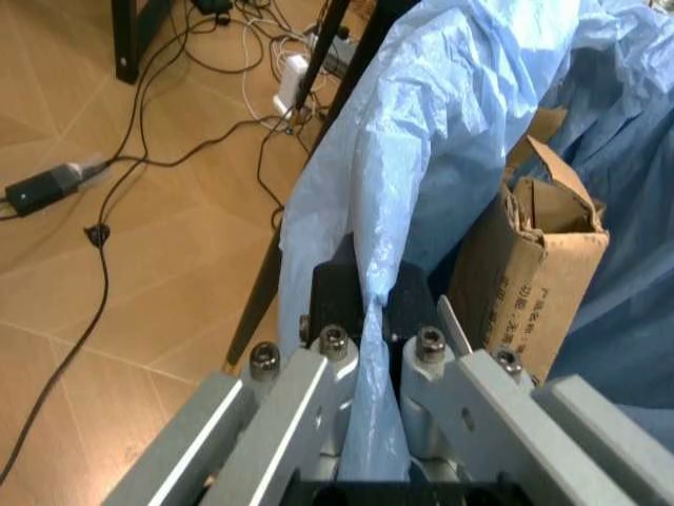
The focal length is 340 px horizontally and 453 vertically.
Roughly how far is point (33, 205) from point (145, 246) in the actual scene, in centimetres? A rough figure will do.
Approximately 24 cm
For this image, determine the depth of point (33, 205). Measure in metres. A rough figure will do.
Approximately 0.78 m
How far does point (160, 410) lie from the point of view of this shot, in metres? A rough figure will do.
Approximately 0.73 m
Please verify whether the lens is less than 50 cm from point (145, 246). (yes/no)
No
